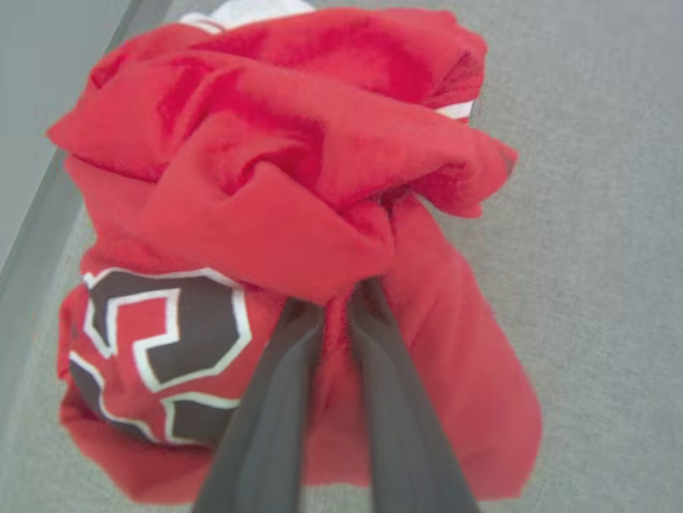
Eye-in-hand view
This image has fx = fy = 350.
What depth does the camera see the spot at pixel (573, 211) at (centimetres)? 18.8 centimetres
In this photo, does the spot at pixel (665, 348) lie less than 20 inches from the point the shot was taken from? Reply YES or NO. YES
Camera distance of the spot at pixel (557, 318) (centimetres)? 18.3 centimetres
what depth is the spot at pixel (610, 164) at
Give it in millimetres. 193 millimetres
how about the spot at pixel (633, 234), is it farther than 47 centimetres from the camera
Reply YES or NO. NO
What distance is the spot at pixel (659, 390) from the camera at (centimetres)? 18.0 centimetres
